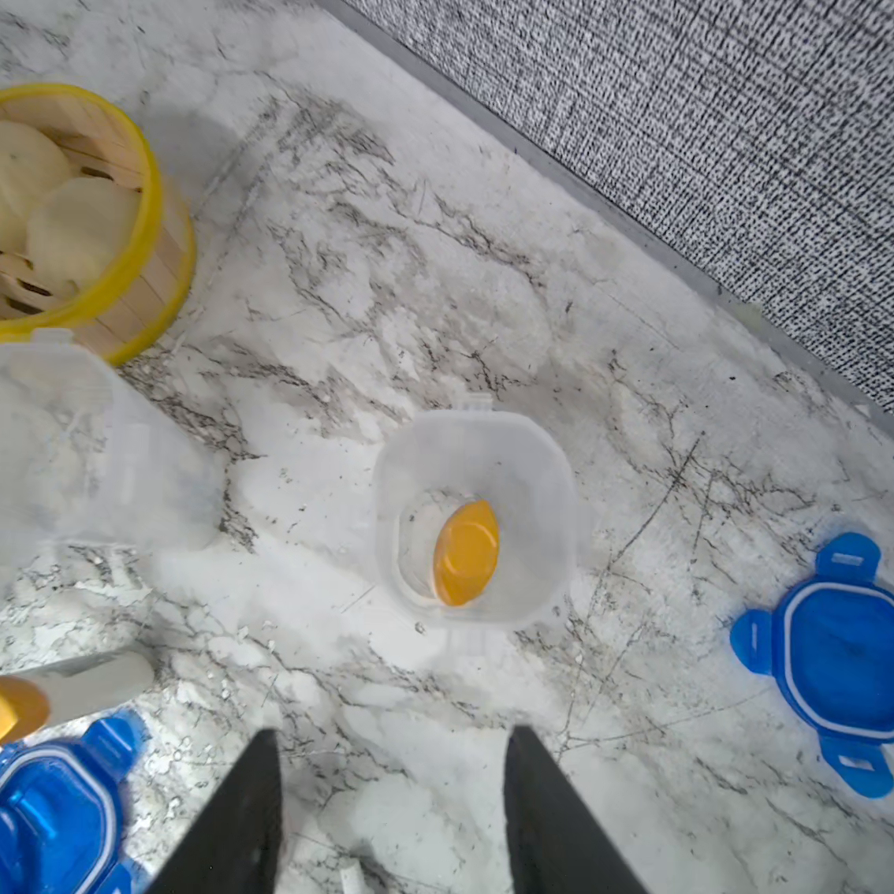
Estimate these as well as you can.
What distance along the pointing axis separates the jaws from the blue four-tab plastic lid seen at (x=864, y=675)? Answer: About 158 mm.
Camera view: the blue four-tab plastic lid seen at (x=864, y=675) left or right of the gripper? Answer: Right.
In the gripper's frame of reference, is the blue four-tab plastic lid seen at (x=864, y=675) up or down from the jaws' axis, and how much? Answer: Down by 150 mm.
